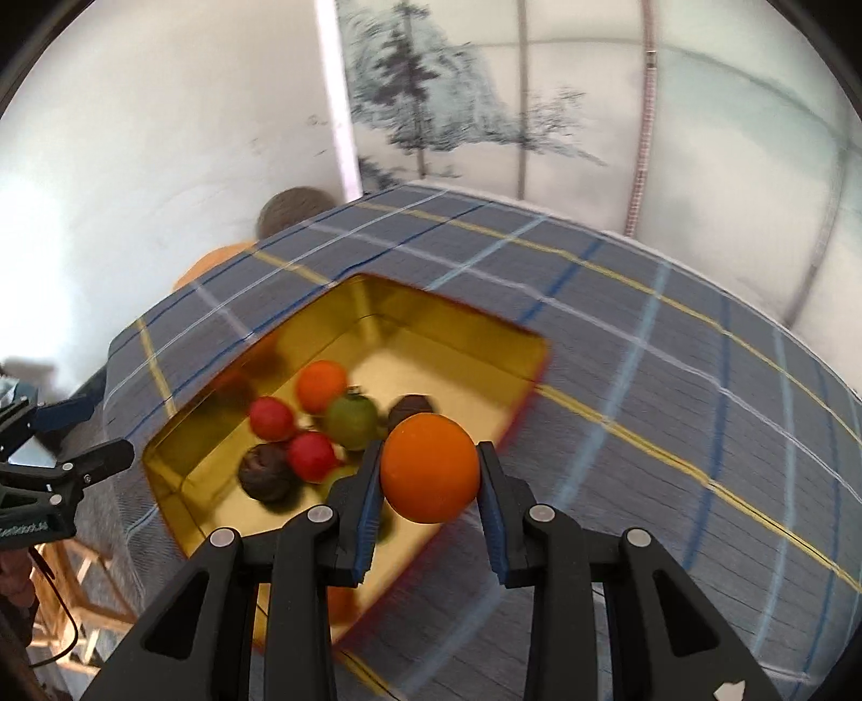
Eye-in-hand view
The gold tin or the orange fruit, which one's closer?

The orange fruit

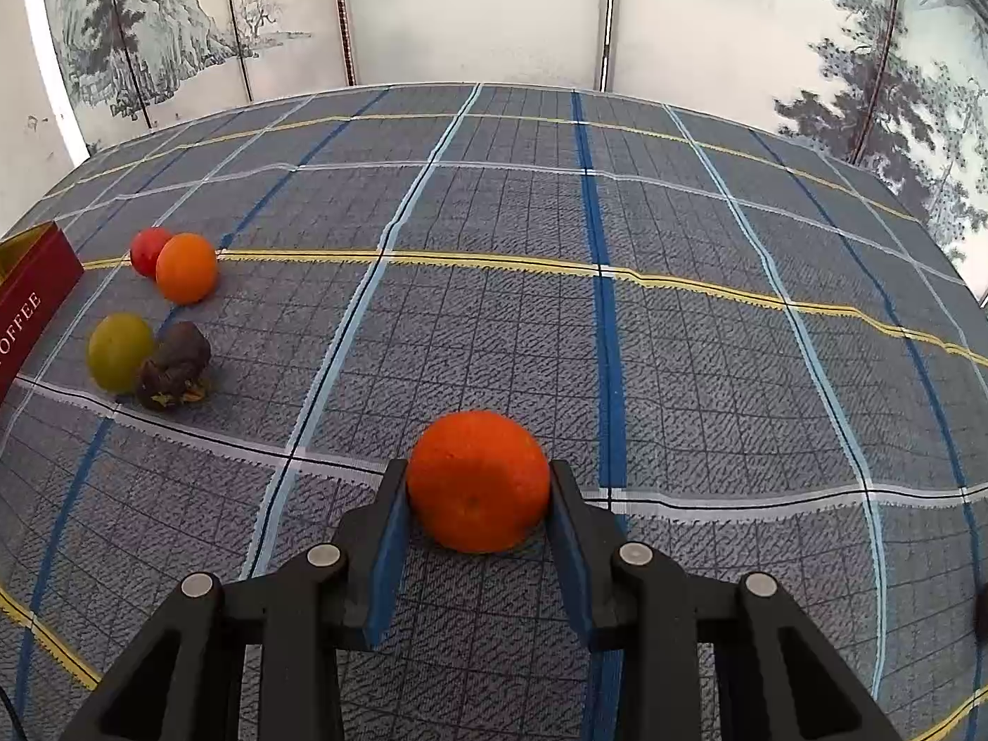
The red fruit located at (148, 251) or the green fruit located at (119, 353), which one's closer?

The green fruit

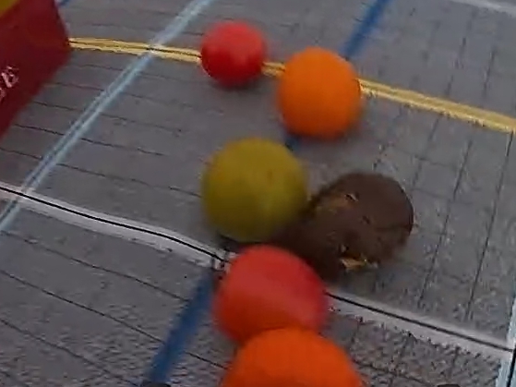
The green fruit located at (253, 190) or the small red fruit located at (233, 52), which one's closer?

The green fruit

